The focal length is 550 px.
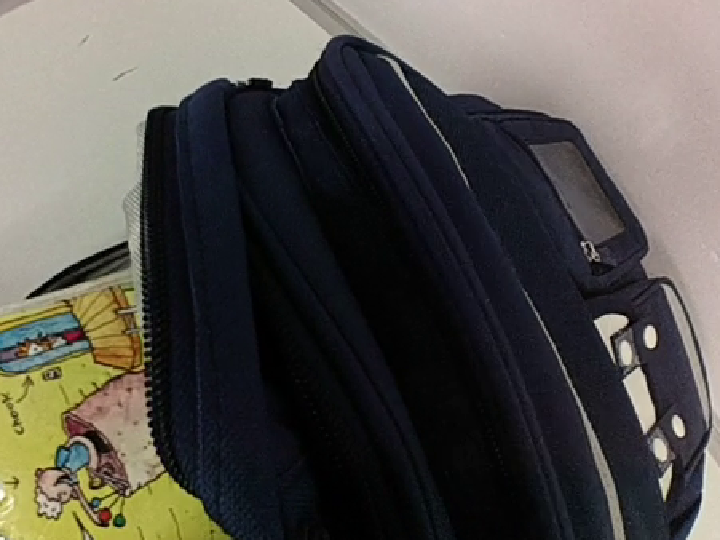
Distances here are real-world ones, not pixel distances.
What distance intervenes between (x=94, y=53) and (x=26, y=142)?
0.358ft

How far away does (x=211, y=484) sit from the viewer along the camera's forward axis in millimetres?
80

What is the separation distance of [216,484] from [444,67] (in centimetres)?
47.9

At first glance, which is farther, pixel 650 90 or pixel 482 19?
pixel 482 19

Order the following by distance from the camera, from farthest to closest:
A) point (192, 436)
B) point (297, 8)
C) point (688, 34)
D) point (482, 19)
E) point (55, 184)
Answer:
point (297, 8), point (482, 19), point (55, 184), point (688, 34), point (192, 436)

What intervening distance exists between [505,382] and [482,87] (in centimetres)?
40.8

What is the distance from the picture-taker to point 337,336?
10.6 cm

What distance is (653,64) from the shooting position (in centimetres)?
34.0

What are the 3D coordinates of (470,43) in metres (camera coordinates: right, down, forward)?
(0.100, -0.197, 0.452)

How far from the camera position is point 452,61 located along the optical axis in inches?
18.86

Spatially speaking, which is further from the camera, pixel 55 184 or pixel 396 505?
pixel 55 184

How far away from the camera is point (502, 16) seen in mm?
412

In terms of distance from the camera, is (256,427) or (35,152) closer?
(256,427)

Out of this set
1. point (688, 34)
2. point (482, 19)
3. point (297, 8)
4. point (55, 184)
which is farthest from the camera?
point (297, 8)

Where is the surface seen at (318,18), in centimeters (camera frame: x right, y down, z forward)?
(-3.7, -25.2, 51.2)

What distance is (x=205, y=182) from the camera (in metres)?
0.107

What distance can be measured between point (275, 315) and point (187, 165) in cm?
3.6

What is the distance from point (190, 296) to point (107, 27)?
17.89 inches

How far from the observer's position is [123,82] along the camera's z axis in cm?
41.3

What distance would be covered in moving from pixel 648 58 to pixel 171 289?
14.92 inches

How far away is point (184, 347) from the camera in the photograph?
0.292 ft

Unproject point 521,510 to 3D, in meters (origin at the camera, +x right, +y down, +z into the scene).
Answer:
(0.036, 0.052, 0.110)

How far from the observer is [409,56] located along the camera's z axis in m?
0.513
